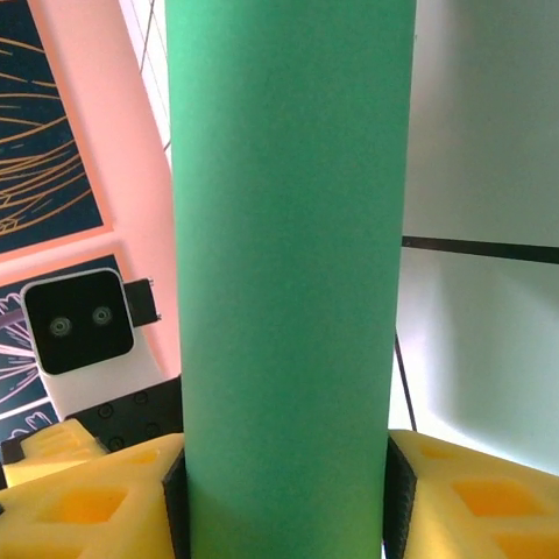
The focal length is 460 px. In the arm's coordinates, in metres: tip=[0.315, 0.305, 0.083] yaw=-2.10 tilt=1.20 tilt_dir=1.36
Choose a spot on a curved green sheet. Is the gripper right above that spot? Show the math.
Curved green sheet: at (289, 233)
Spot straight below the gripper: (552, 345)
Gap right in the picture ≈ -0.004 m
Gap up in the picture ≈ 0.052 m
Picture right, in the arm's axes = (cos(yaw), sin(yaw)) = (cos(-2.10), sin(-2.10)) = (-0.505, -0.863)
Picture up, in the arm's axes = (-sin(yaw), cos(yaw)) = (0.863, -0.505)
Move = gap right × picture right + gap up × picture up = -0.004 × (-0.505, -0.863) + 0.052 × (0.863, -0.505) = (0.047, -0.023) m
New position = tip + move = (0.315, 0.305) + (0.047, -0.023) = (0.362, 0.282) m
Length of the move = √(0.047² + (-0.023)²) = 0.052 m
Lined up (within 0.02 m)? 0.052 ≥ 0.02, so no
